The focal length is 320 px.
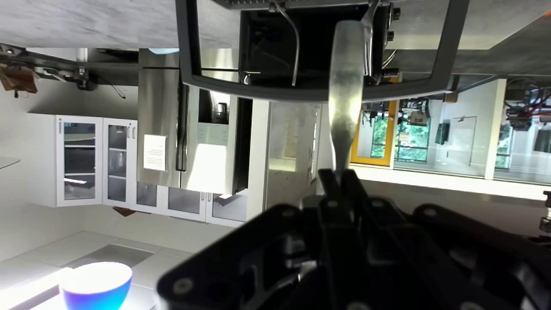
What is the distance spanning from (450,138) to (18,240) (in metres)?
6.42

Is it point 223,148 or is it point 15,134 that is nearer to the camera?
point 223,148

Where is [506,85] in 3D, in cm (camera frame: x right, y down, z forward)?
(387.2, -121.1, 537.8)

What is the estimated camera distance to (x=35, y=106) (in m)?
3.14

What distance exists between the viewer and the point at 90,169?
10.920 feet

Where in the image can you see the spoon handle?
(347, 72)

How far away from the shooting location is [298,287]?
0.09m

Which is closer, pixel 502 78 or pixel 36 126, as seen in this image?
pixel 36 126

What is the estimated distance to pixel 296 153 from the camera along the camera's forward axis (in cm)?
350.9

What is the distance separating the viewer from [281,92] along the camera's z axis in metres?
0.25

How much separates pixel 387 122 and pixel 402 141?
46.4 cm

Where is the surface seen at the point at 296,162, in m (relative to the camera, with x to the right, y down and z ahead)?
(0.206, 0.072, 3.536)

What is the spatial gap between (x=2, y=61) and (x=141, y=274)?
2155 millimetres

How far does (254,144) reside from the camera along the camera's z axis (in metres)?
2.52

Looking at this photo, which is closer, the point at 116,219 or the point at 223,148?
the point at 223,148

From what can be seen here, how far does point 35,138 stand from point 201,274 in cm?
379.9

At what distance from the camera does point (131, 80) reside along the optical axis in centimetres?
333.1

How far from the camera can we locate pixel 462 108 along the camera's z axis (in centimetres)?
575.7
